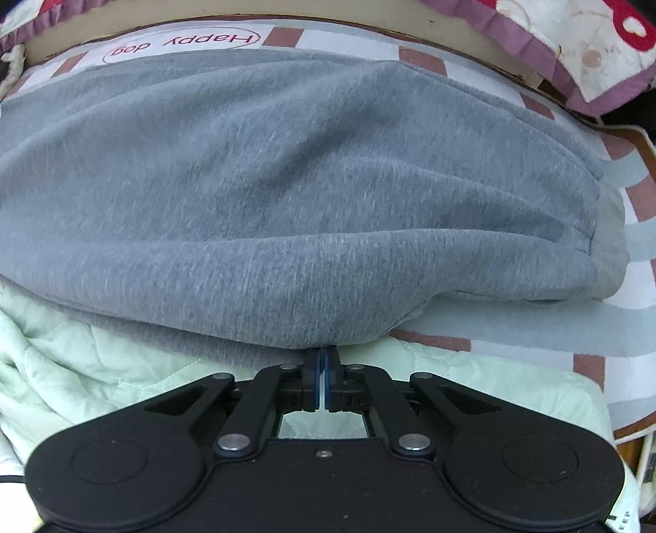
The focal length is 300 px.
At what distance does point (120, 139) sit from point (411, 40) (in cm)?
40.6

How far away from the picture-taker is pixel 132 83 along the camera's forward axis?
0.838 ft

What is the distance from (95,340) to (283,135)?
19.9 cm

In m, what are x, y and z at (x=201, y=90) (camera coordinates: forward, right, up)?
(0.217, -0.109, 0.175)

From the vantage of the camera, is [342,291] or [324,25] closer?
[342,291]

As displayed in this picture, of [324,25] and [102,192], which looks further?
[324,25]

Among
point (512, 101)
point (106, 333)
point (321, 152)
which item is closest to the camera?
point (106, 333)

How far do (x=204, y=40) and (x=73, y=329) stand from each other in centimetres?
39.1

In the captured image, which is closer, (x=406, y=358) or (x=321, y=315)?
(x=321, y=315)

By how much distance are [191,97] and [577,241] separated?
371mm

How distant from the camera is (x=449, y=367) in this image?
0.577ft

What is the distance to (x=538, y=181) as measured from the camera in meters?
0.224

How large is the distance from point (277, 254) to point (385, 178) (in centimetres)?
10.2

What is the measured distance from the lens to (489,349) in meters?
0.197

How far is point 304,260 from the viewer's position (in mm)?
145

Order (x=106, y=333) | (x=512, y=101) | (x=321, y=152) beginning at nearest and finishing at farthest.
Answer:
1. (x=106, y=333)
2. (x=321, y=152)
3. (x=512, y=101)

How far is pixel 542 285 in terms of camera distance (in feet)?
0.583

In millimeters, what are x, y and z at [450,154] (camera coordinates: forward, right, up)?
(222, 105, 109)

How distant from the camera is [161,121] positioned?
0.713 ft

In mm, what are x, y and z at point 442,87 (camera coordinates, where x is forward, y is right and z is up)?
(227, 112, 187)

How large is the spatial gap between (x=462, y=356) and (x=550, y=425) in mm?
132

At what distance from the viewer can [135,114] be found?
0.701 ft

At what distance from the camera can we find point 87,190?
0.204 m
